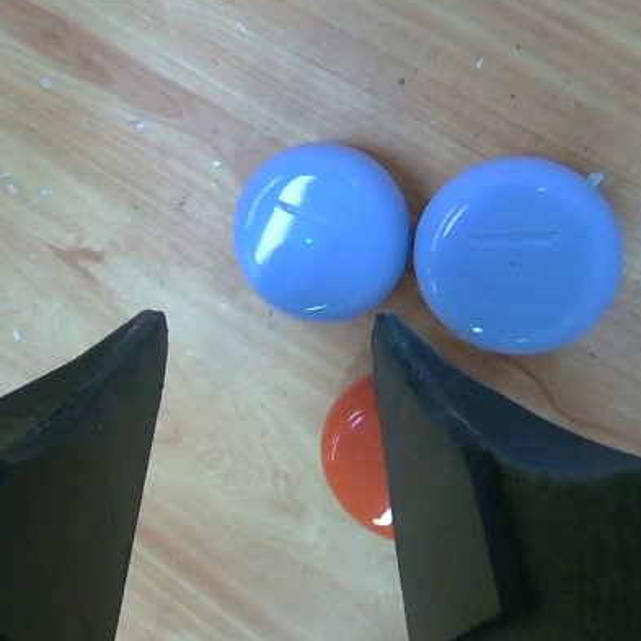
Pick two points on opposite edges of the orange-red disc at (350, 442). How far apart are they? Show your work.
Real size: about 3.8 cm
Opposite edges: (344, 391), (361, 522)
Apparent size = sqrt((361 - 344)^2 + (522 - 391)^2) = 132 px
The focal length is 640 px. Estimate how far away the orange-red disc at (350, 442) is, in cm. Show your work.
Depth = focal length * real size / apparent size = 640 * 3.8 / 132 = 18.4 cm
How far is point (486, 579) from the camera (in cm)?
6.6
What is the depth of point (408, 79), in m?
0.172
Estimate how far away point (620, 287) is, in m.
0.161
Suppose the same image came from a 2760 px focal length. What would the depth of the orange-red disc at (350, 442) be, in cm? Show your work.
Depth = focal length * real size / apparent size = 2760 * 3.8 / 132 = 79.5 cm
